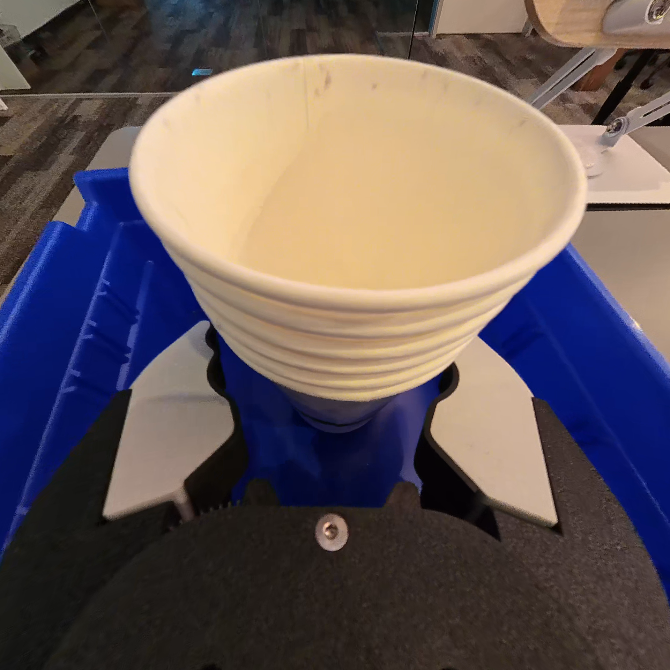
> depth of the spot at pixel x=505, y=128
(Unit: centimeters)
7.3 centimeters
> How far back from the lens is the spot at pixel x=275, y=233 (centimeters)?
10.5 centimeters
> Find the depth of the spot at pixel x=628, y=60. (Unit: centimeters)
239.3 centimeters
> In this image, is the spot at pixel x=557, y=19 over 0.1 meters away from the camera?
yes
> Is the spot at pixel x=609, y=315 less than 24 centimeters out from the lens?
yes
